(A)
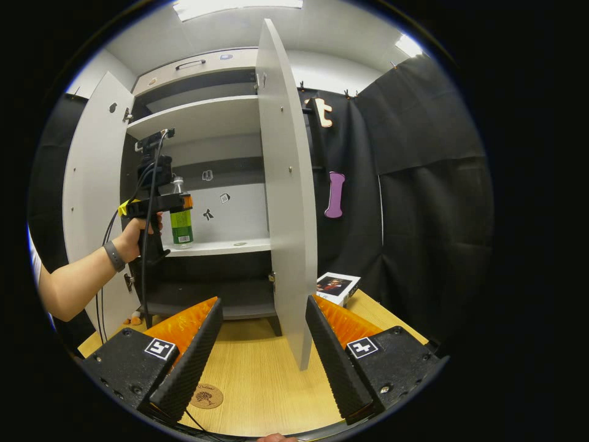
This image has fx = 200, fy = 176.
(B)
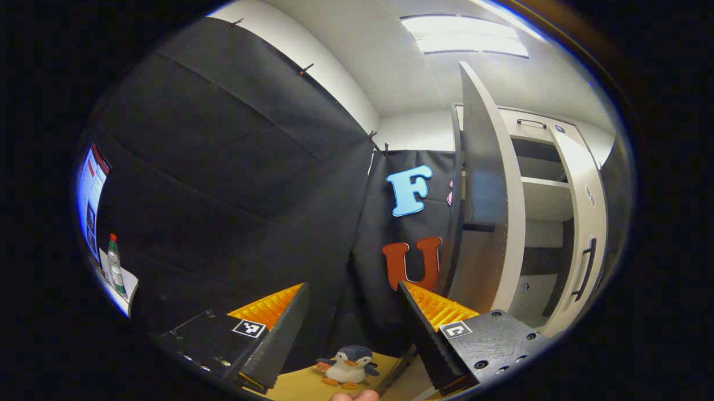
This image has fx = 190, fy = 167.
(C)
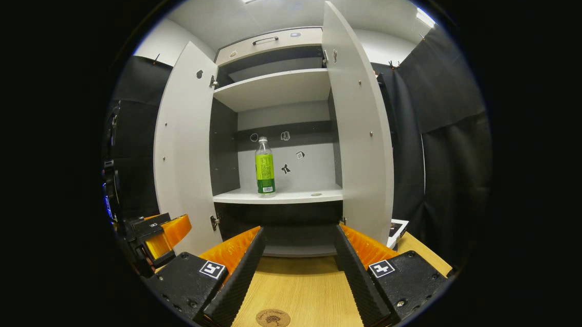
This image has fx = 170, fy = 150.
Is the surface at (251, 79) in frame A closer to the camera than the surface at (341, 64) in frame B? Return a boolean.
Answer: True
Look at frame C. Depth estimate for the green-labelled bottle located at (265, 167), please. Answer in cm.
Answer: 55.8 centimetres
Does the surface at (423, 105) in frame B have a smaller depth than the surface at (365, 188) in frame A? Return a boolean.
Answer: False
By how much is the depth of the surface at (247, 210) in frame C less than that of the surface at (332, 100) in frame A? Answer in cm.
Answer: 31.5 centimetres
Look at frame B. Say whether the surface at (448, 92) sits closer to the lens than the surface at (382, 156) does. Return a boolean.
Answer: False
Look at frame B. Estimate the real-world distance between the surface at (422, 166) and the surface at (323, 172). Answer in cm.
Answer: 58.0 centimetres
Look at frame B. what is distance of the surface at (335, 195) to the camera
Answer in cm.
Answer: 82.2 centimetres
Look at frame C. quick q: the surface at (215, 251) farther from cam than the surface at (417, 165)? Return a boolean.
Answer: False
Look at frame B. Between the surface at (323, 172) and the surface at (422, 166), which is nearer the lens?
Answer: The surface at (323, 172)
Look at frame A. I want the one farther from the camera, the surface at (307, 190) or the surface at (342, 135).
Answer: The surface at (342, 135)
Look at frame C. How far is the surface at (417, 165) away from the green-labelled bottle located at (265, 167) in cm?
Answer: 112.4 centimetres
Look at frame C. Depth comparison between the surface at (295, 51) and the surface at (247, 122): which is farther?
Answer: The surface at (247, 122)
